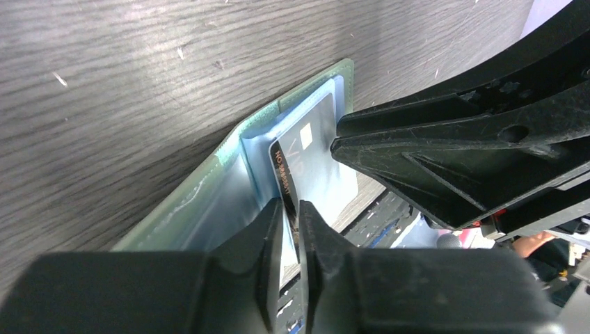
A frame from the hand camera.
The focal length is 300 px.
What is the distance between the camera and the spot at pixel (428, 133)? 0.136 meters
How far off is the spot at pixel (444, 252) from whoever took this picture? 0.035 meters
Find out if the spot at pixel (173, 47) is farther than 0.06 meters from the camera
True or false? true
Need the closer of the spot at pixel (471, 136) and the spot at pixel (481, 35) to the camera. the spot at pixel (471, 136)
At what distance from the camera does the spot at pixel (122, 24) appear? 0.084 meters
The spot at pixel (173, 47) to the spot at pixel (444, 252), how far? 0.097 meters
